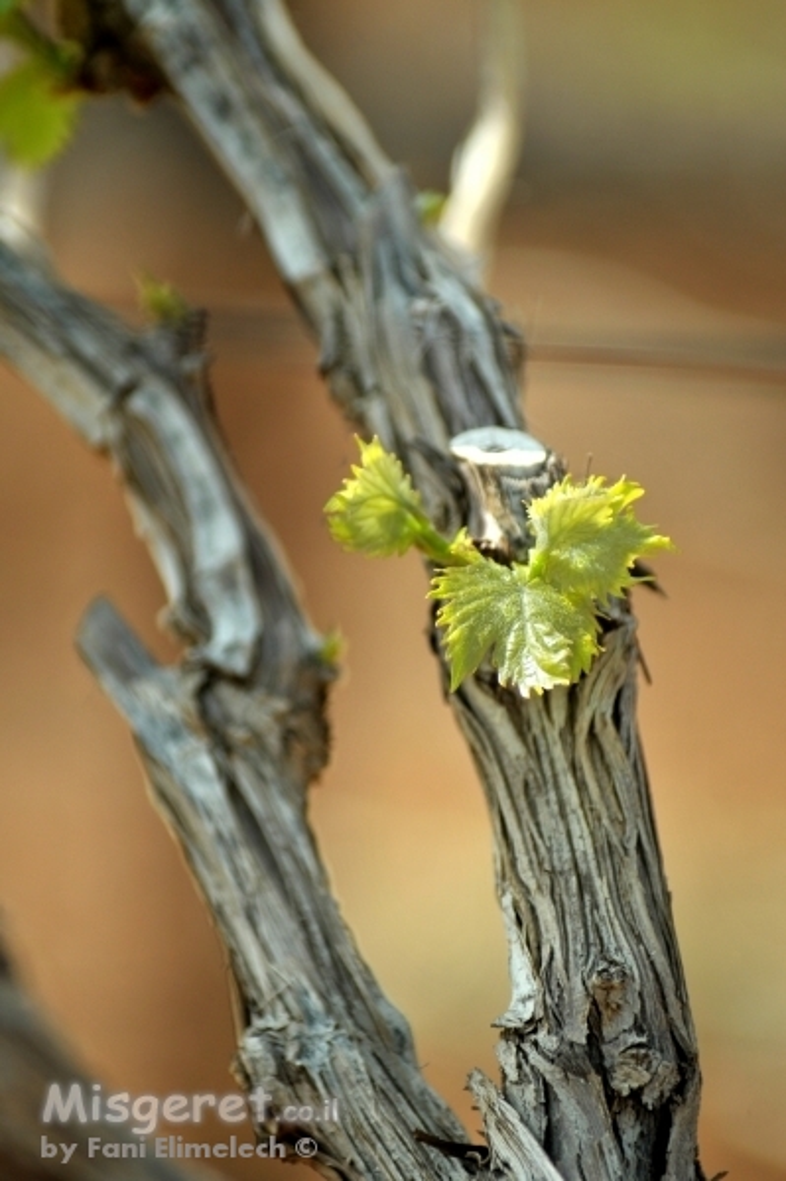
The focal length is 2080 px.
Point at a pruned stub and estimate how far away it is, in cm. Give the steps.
Location: (503, 487)
Opposite edges: (503, 428), (505, 563)
Apparent span = √((505 − 503)² + (563 − 428)²) = 135 px
True span ≈ 3.1 cm
Distance = focal length × true span ÷ apparent span = 2080 × 3.1 ÷ 135 = 47.8 cm
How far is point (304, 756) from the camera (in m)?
0.580
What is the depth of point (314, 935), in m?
0.514
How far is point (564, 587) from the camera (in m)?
0.451
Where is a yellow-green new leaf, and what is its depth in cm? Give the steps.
Location: (513, 626)
Opposite edges: (430, 593), (591, 658)
Apparent span = √((591 − 430)² + (658 − 593)²) = 174 px
True span ≈ 3.8 cm
Distance = focal length × true span ÷ apparent span = 2080 × 3.8 ÷ 174 = 45.4 cm
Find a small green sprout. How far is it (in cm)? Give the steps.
Location: (503, 595)
Opposite edges: (326, 508), (617, 595)
Apparent span = √((617 − 326)² + (595 − 508)²) = 304 px
True span ≈ 6.6 cm
Distance = focal length × true span ÷ apparent span = 2080 × 6.6 ÷ 304 = 45.2 cm
